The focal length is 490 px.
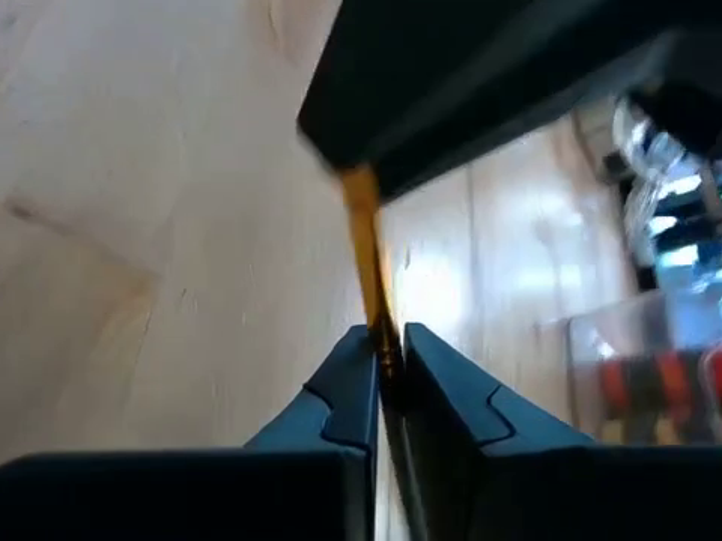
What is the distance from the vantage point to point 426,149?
68mm

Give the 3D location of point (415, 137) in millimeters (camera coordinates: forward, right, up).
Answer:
(66, 7, 18)

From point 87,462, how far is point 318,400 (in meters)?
0.038

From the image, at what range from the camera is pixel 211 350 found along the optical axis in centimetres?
11.1

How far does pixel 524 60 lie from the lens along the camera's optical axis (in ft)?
0.208

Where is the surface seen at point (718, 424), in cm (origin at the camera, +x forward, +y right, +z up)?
(26.3, 19.1, -8.2)

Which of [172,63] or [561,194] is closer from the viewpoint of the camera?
[172,63]

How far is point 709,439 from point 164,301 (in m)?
0.286

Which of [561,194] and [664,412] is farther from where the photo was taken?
[561,194]

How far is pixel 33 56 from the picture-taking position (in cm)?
9.6

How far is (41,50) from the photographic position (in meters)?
0.097

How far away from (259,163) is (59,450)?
0.277 ft

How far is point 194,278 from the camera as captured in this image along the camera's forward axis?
0.113m

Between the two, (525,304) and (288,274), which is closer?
(288,274)

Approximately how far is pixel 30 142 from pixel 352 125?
70mm

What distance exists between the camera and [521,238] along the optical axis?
11.13 inches

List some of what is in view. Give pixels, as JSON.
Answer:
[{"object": "thin orange-tipped paintbrush", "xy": [366, 263]}]

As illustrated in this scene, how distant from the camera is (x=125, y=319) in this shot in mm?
98
